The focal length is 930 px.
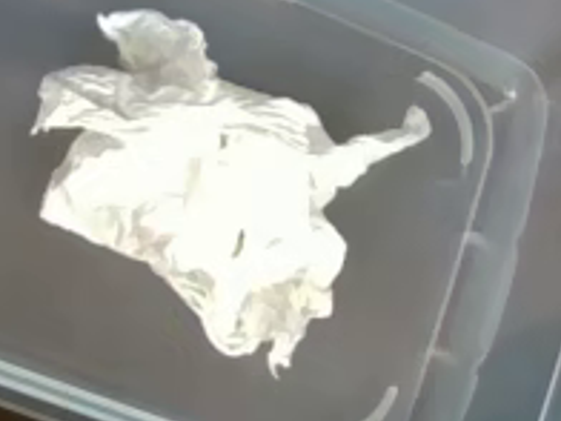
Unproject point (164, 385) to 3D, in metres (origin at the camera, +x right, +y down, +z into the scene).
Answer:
(-0.041, 0.062, 0.324)

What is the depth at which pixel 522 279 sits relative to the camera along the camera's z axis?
33.1 centimetres

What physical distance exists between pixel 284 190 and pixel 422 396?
0.324 feet

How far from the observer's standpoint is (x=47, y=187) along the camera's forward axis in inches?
13.14

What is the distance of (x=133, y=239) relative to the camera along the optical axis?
0.309 metres

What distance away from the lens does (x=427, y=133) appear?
344mm

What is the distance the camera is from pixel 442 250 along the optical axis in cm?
35.8

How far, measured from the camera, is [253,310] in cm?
31.4

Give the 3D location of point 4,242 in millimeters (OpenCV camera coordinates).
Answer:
(-97, 11, 326)

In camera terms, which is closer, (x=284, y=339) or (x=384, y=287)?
(x=284, y=339)

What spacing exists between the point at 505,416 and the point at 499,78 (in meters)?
0.145

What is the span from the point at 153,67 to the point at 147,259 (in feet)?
0.219

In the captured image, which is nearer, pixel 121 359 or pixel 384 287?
pixel 121 359

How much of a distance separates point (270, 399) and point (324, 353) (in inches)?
1.05

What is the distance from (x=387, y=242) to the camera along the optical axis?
0.355m

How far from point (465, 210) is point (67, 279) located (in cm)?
15.3

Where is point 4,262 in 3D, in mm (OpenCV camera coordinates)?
(-97, 18, 324)

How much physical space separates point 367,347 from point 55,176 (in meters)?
0.128

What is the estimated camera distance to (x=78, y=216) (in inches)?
12.37

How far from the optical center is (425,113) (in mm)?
370
